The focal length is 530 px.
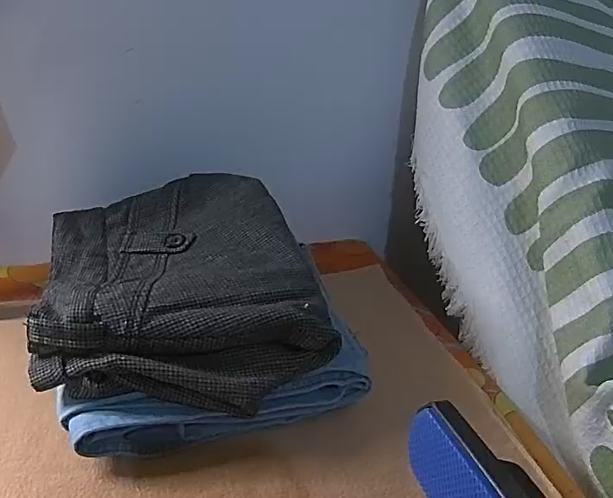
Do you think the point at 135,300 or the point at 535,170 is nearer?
the point at 135,300

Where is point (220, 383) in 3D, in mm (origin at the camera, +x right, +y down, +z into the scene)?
(-54, 87, 335)

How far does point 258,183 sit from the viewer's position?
50.8cm

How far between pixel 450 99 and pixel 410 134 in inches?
5.73

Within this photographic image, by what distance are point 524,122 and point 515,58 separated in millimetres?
62

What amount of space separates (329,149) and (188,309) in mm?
337

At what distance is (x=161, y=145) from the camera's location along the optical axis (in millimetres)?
551

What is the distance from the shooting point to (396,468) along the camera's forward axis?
0.365 metres

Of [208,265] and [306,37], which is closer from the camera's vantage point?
[208,265]

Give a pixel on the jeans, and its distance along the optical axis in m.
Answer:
[136,429], 0.333 m

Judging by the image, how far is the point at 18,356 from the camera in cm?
41.0

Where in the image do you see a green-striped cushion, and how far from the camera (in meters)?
(604, 197), 0.412 meters

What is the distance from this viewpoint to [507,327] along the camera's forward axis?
0.476 meters

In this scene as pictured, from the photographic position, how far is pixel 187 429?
356 millimetres

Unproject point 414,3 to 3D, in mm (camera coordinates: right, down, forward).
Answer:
(141, -287, 583)

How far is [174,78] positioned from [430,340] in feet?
1.219

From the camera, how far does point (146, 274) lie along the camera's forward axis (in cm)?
41.0

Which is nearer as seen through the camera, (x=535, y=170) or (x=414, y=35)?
(x=535, y=170)

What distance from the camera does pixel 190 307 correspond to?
13.92 inches
